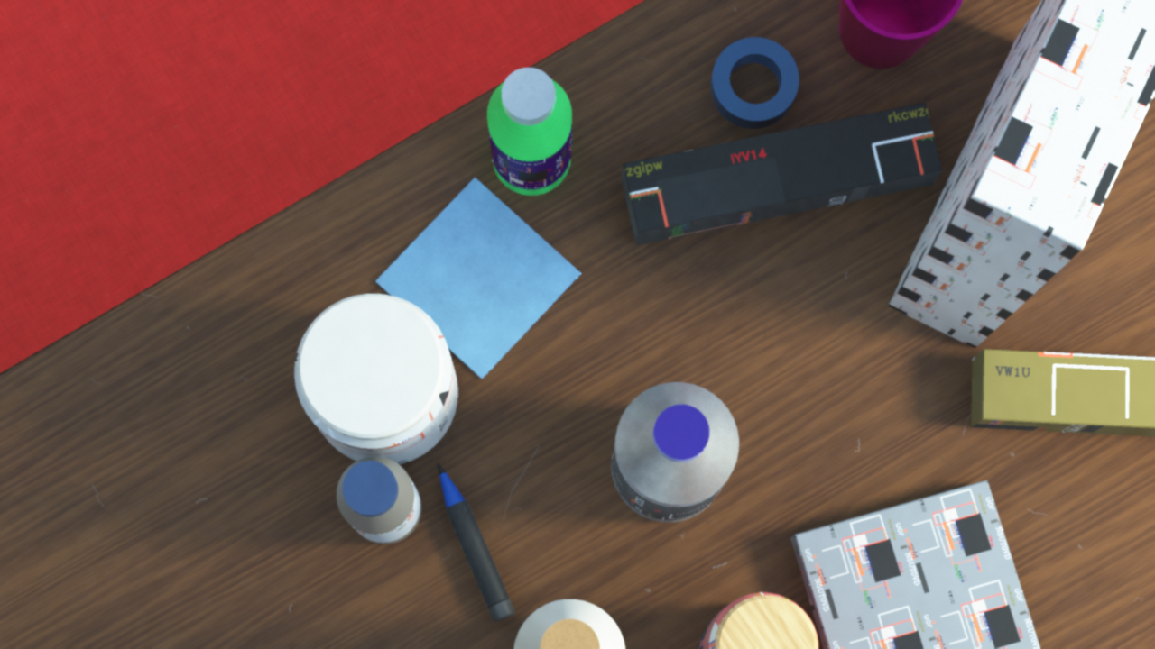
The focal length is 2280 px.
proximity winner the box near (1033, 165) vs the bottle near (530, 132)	the box
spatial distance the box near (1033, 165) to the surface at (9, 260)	5 feet
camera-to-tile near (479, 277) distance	5 feet
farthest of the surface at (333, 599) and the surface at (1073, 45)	the surface at (333, 599)
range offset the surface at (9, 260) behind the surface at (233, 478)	3 feet
